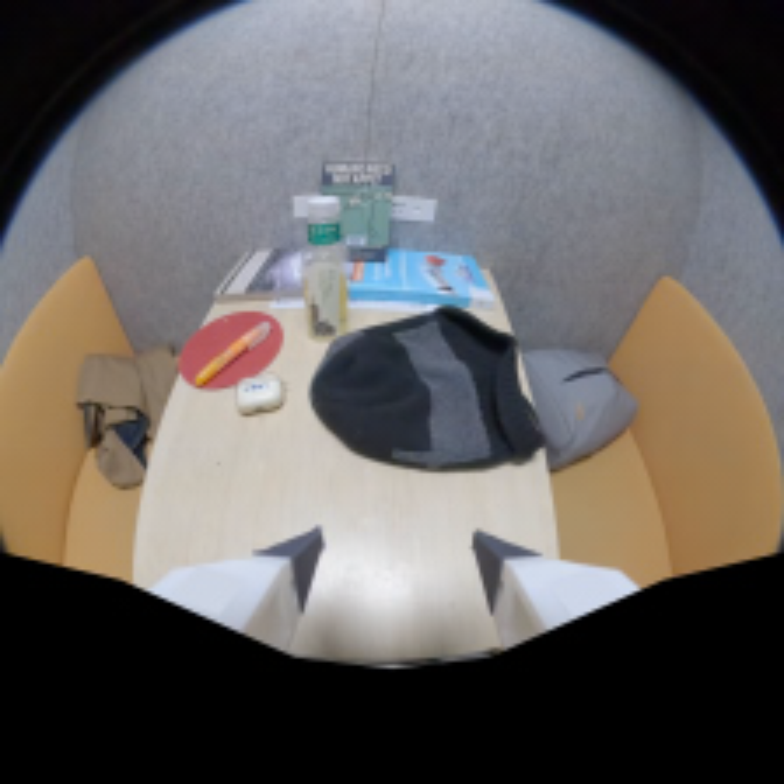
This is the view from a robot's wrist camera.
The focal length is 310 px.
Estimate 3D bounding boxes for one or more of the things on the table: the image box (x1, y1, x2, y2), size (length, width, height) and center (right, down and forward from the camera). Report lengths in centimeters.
1. white earbud case: [238, 374, 284, 413]; [5.6, 4.2, 2.4]; [-15.6, 0.4, 34.6] cm
2. black gray beanie: [312, 308, 542, 469]; [24.1, 23.5, 5.2]; [3.3, -2.1, 36.7] cm

